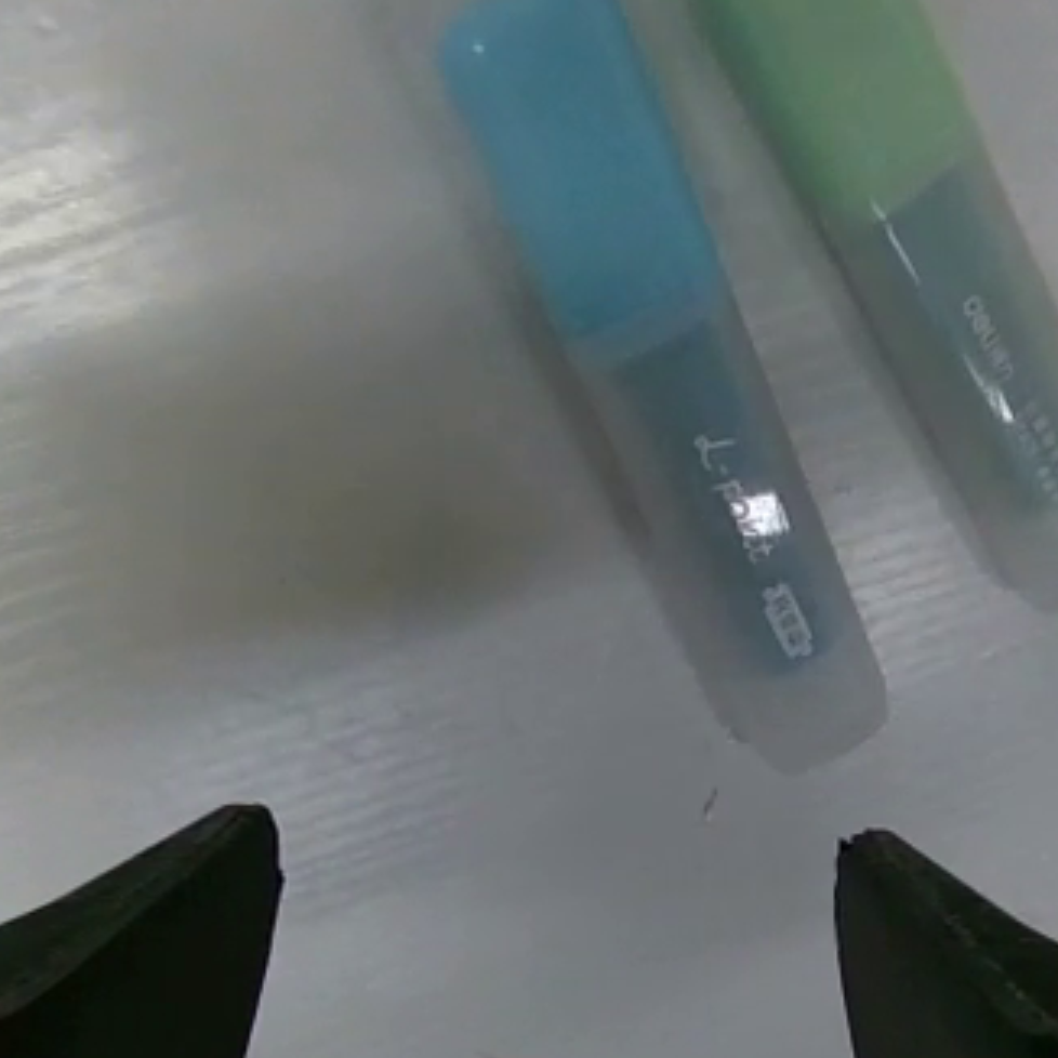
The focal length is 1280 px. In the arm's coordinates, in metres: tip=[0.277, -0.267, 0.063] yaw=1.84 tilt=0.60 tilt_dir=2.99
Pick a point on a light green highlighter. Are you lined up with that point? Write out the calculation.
Light green highlighter: at (812, 11)
Spot straight below the gripper: (474, 705)
Gap right in the image ≈ 0.042 m
Gap up in the image ≈ 0.094 m
Image right, in the arm's axes = (cos(yaw), sin(yaw)) = (cos(1.84), sin(1.84)) = (-0.266, 0.964)
Image up, in the arm's axes = (-sin(yaw), cos(yaw)) = (-0.964, -0.266)
Move = gap right * image right + gap up * image up = 0.042 * (-0.266, 0.964) + 0.094 * (-0.964, -0.266) = (-0.102, 0.015) m
Target = tip + move = (0.277, -0.267) + (-0.102, 0.015) = (0.175, -0.252) m
Length of the move = sqrt((-0.102)^2 + 0.015^2) = 0.103 m
Lined up (within 0.02 m)? 0.103 >= 0.02, so no
